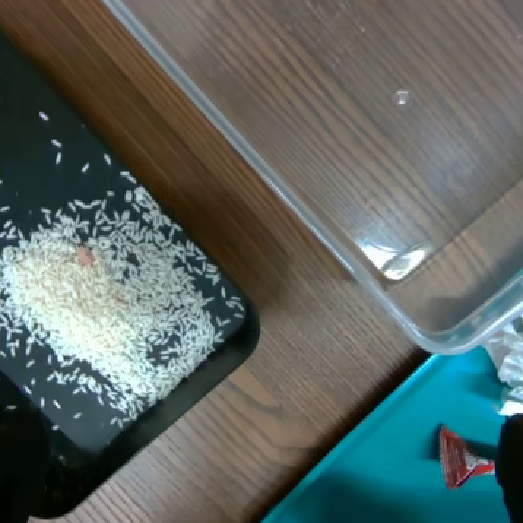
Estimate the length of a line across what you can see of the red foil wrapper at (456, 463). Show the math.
Actual span ≈ 2.5 cm
Opposite edges: (444, 481), (468, 448)
Apparent span = √((468 - 444)² + (481 - 448)²) = 41 px
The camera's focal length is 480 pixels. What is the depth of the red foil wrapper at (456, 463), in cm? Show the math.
Depth = focal length · actual span / apparent span = 480 · 2.5 / 41 = 29.3 cm
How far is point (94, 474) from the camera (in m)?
0.299
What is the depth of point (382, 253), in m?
0.294
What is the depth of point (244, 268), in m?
0.297
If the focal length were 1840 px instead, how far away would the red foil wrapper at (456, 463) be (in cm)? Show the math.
Depth = focal length · actual span / apparent span = 1840 · 2.5 / 41 = 112.2 cm
